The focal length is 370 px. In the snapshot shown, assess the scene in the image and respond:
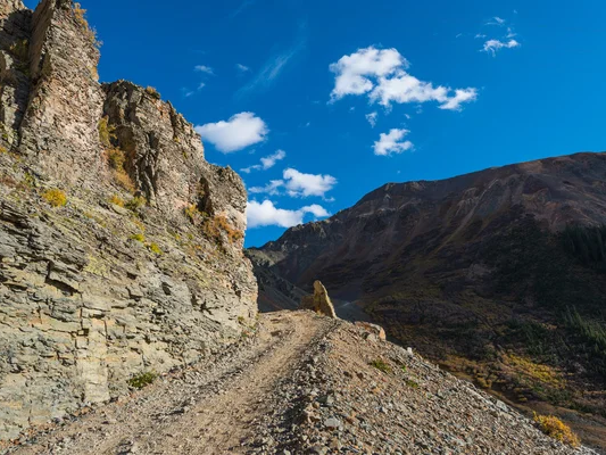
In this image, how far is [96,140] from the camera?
56.0ft

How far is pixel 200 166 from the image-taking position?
75.7ft

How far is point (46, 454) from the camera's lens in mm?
8240

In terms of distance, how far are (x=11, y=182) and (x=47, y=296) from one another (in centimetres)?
426

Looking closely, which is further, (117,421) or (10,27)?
(10,27)

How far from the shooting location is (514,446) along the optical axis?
12862 millimetres

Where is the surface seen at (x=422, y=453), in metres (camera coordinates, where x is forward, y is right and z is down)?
(9.16, 2.97, 5.60)

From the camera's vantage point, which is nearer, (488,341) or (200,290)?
(200,290)

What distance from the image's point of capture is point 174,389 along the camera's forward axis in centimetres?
1261

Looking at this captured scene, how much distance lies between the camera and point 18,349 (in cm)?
968

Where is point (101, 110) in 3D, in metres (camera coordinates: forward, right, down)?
(18.50, -9.79, -5.68)

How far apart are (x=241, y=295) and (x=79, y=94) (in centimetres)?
1225

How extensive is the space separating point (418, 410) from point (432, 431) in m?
1.80

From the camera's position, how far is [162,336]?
1424 centimetres

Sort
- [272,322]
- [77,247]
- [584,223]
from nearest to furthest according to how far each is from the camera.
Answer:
1. [77,247]
2. [272,322]
3. [584,223]

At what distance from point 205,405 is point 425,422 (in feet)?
22.5

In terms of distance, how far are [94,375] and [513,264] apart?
80.0m

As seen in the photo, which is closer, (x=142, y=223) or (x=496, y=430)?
(x=496, y=430)

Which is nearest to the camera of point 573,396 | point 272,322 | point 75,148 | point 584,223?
point 75,148

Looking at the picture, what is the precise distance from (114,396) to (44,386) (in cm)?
211

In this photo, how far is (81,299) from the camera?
38.2 ft

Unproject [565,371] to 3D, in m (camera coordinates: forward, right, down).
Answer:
(36.92, 26.63, 14.58)

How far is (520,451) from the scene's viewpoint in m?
12.7
